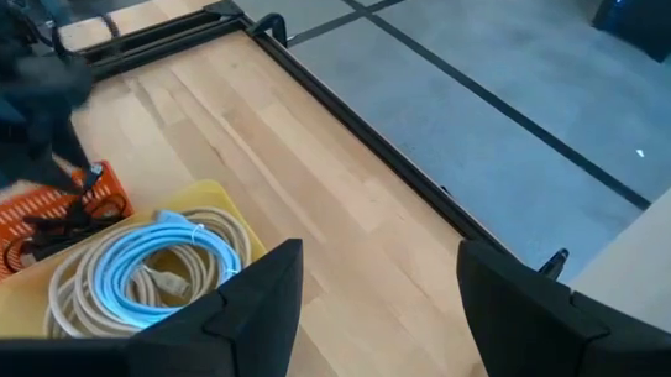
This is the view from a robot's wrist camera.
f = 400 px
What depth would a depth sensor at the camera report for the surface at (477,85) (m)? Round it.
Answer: Depth: 2.0 m.
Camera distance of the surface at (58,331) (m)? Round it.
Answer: Roughly 0.4 m.
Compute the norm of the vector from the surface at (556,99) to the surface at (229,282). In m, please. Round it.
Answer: My estimate is 2.3 m.
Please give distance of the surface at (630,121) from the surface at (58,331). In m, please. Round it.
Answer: It's about 2.3 m.
